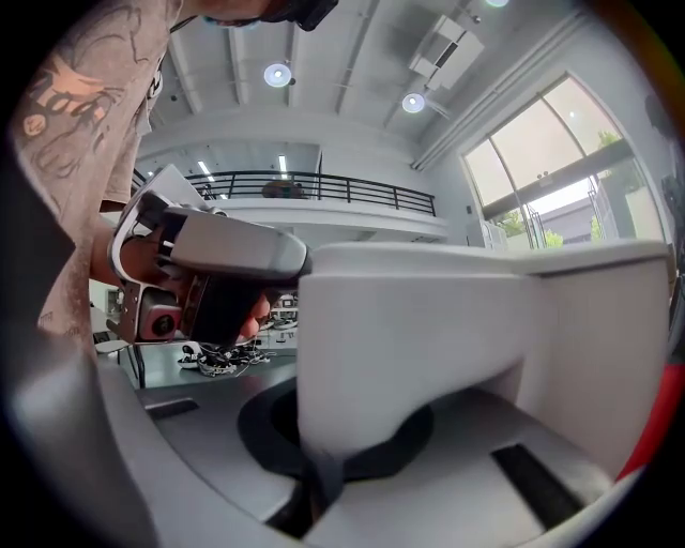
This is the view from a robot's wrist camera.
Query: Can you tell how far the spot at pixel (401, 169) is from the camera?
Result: roughly 3.47 m
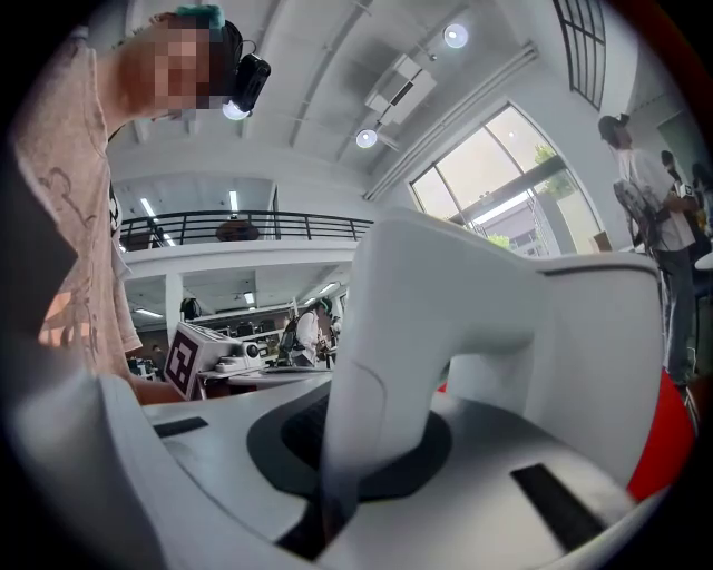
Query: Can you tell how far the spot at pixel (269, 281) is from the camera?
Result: roughly 3.40 m
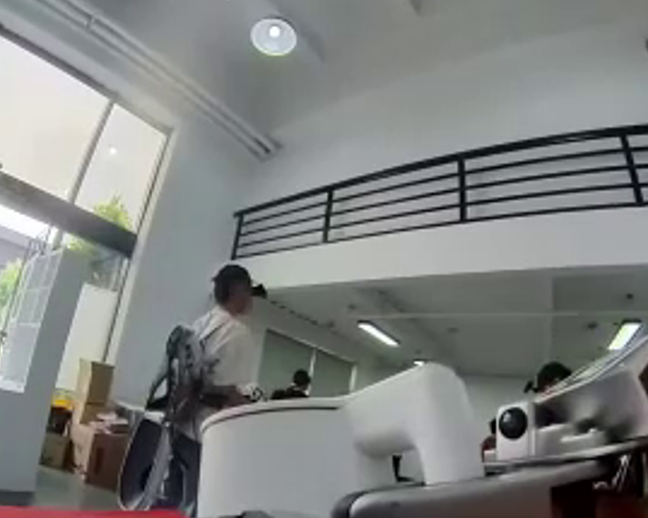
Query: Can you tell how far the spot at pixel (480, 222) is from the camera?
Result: roughly 2.90 m
